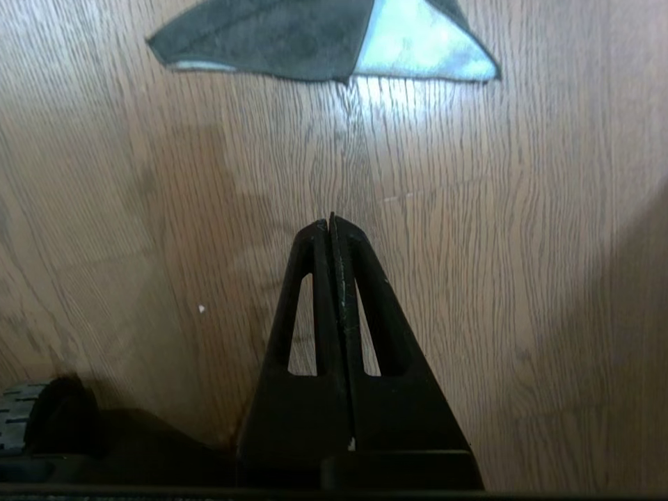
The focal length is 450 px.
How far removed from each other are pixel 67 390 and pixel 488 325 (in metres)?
0.504

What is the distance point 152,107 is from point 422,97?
0.285 metres

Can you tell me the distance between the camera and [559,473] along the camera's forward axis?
612 millimetres

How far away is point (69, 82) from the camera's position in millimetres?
436

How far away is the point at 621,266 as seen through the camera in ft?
1.774

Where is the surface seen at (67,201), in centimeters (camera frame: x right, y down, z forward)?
(-30.0, -5.6, 46.9)

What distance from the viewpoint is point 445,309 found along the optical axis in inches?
21.38

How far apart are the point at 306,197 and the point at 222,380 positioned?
0.251 meters

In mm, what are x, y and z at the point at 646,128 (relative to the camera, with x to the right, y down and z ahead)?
(328, -129, 499)

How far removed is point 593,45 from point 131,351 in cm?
61.5

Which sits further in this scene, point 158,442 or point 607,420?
point 607,420

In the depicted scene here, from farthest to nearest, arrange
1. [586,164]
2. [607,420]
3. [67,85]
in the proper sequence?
1. [607,420]
2. [586,164]
3. [67,85]

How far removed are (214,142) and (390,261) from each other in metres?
0.236

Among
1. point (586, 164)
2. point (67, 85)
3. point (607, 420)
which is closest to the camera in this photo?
point (67, 85)

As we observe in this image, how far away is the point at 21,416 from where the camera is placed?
42.2 centimetres

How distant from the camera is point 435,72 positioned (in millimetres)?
459

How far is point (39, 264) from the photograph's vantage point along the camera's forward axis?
486mm

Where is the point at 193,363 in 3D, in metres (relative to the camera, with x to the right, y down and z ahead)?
(-0.176, 0.139, 0.535)

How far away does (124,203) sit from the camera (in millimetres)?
475

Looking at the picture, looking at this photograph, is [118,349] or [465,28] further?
[118,349]

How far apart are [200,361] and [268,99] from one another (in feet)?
1.045

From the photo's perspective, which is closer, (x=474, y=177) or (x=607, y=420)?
(x=474, y=177)

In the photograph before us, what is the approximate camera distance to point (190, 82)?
44.8 centimetres
